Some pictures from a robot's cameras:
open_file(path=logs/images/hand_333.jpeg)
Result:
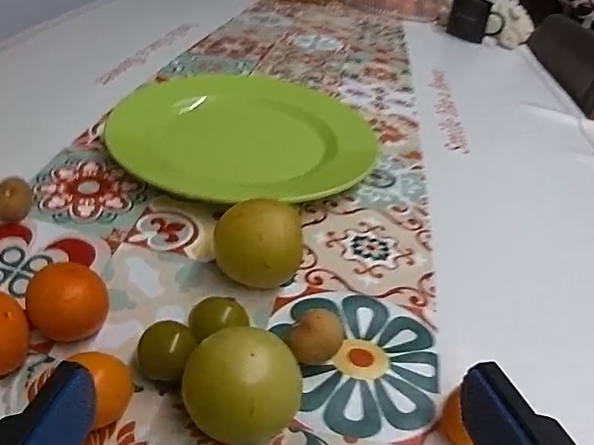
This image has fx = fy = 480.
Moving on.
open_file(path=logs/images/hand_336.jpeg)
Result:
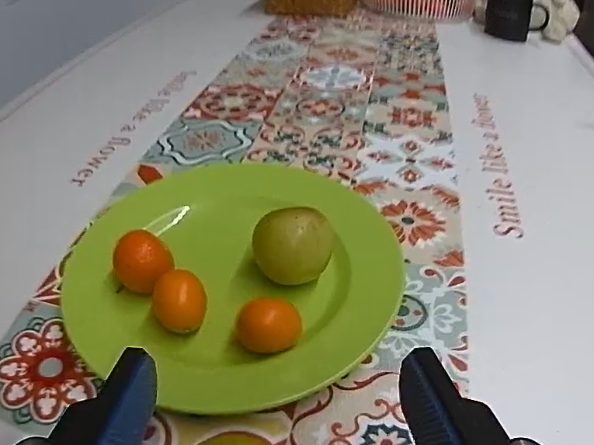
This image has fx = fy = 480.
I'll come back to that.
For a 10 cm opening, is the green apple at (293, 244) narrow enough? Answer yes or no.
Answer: Yes
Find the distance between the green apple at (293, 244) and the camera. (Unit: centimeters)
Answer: It's roughly 28.1 cm from the lens.
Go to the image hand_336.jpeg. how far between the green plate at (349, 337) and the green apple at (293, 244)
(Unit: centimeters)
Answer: They're about 6.4 cm apart.
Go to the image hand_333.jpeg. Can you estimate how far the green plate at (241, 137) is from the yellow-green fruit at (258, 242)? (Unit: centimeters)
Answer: Roughly 17.6 cm in a straight line.
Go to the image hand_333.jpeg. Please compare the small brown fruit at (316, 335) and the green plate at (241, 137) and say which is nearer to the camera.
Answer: The small brown fruit is the nearer one.
